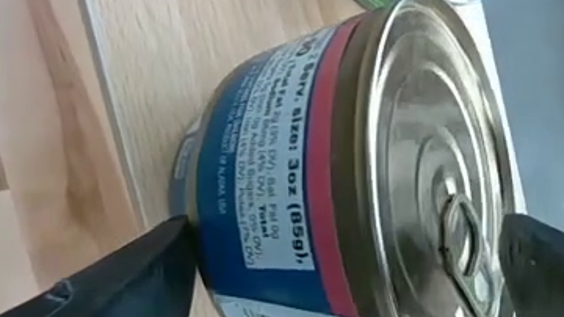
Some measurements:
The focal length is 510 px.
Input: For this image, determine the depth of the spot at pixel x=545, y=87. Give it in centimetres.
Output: 194
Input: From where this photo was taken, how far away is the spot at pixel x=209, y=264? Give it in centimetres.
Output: 11
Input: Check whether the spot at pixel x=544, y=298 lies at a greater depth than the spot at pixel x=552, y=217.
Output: No.
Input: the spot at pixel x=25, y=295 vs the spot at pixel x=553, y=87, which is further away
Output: spot at pixel x=553, y=87
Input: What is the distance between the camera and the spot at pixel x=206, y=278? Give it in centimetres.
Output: 11
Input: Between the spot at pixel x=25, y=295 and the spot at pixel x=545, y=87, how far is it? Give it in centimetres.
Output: 206
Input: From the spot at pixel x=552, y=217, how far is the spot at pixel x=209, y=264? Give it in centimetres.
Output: 208
